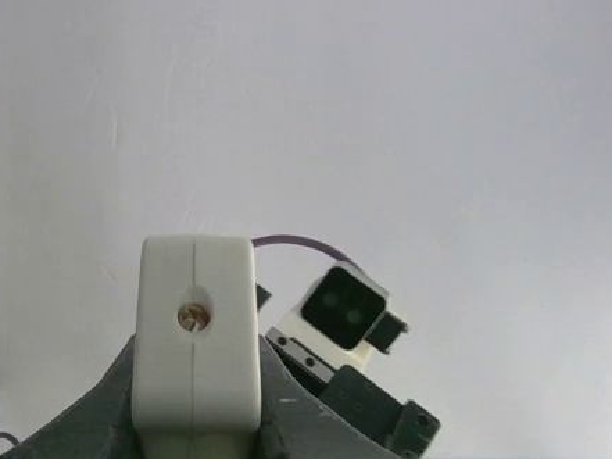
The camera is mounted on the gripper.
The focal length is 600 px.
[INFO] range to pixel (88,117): 78.2 cm
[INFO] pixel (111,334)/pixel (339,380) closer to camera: Pixel (339,380)
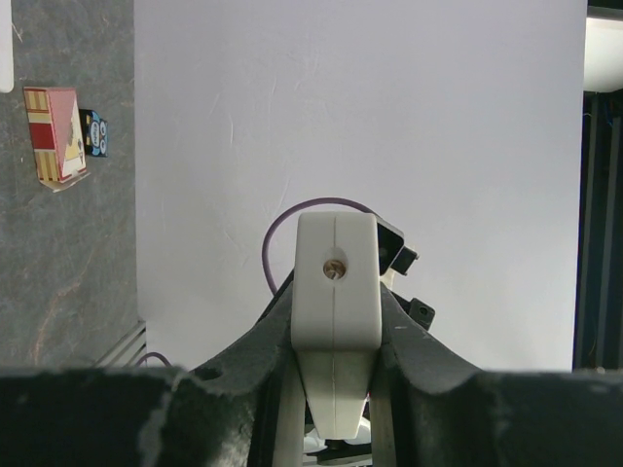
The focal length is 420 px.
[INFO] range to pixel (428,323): 33.5 cm
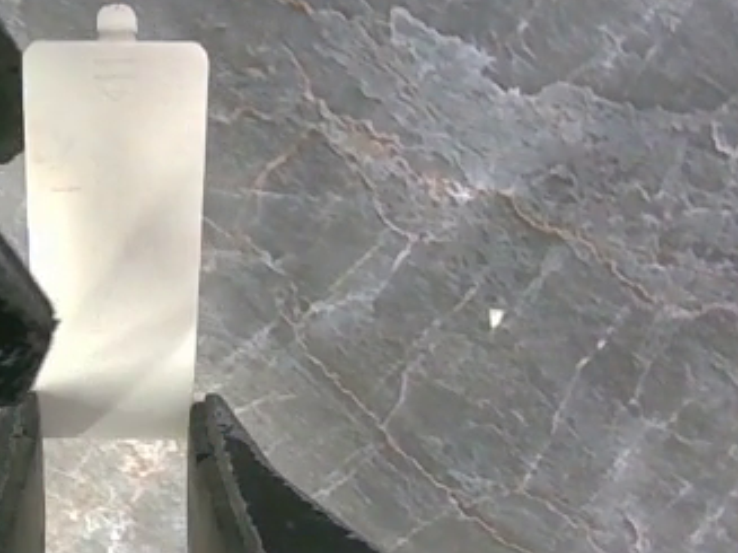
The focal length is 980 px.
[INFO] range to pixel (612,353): 20.3 cm
